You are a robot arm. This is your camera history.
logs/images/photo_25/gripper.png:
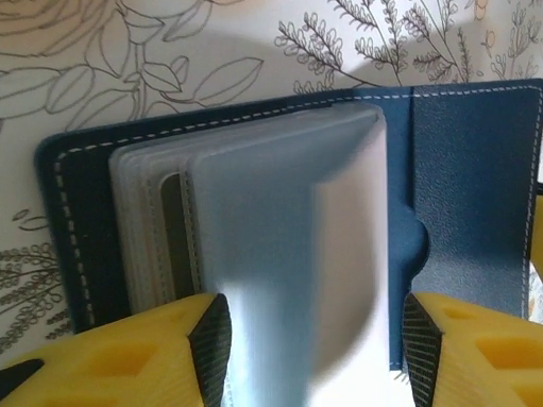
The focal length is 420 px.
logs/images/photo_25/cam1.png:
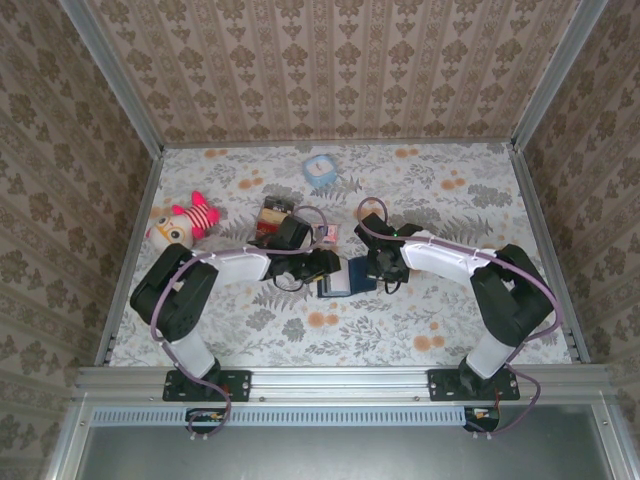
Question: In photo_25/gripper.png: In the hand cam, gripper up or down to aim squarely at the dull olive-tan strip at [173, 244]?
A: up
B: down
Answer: A

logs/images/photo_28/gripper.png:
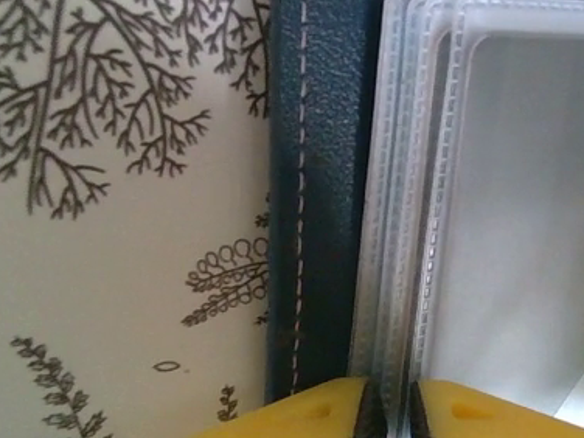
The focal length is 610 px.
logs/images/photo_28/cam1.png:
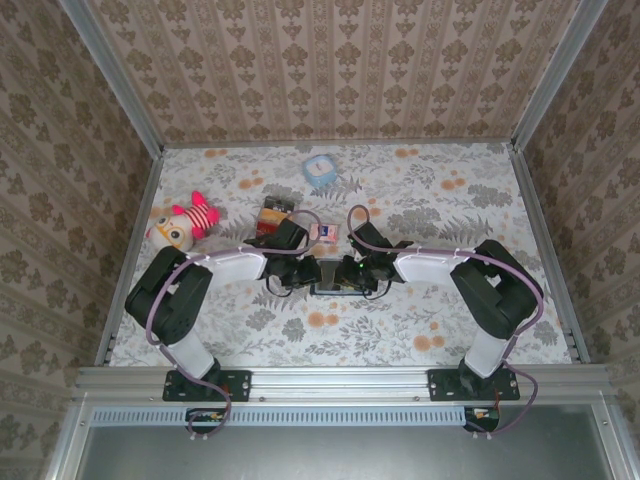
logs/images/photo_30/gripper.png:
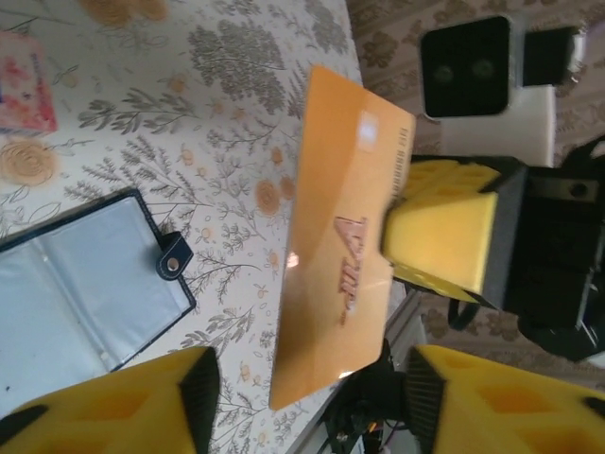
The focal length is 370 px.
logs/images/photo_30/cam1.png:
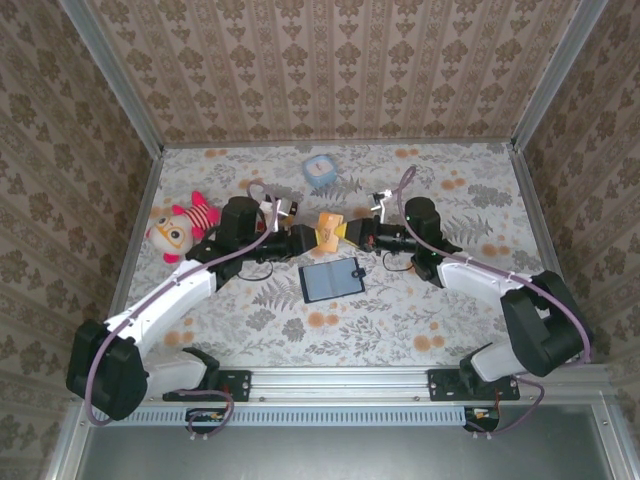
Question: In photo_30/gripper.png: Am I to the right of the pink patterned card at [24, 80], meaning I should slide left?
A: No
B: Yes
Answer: B

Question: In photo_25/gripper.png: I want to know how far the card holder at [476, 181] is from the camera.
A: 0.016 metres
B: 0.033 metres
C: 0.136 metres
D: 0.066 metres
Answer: C

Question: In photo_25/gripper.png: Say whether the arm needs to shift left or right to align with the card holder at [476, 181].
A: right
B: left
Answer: A

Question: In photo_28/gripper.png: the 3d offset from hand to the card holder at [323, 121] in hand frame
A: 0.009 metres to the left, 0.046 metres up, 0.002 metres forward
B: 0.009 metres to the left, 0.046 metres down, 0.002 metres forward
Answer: A

